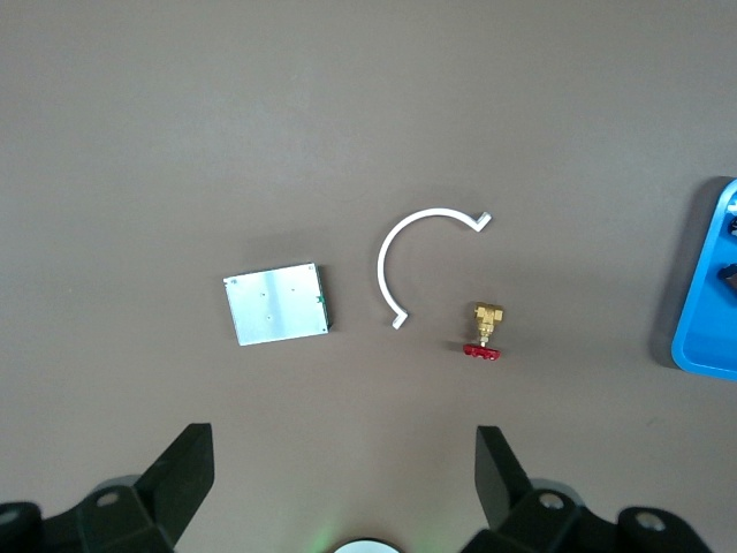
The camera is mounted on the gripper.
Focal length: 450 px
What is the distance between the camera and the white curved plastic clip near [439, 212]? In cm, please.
About 59.5cm from the camera.
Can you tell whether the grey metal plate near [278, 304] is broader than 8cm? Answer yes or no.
Yes.
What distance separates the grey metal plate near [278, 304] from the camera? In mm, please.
Roughly 612mm.
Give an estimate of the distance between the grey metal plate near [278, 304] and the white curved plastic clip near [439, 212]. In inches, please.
~9.9in
